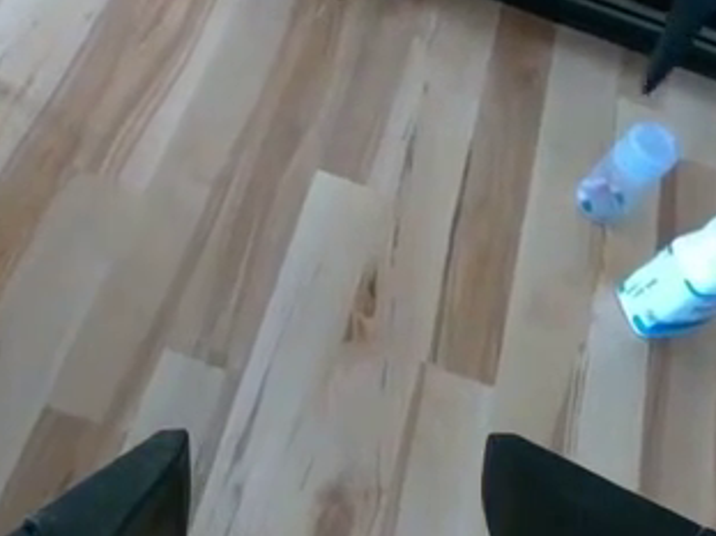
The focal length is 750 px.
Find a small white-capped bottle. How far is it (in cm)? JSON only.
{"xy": [638, 159], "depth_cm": 42.4}
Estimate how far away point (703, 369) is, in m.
0.435
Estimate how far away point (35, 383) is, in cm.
36.6
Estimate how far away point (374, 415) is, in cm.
38.8
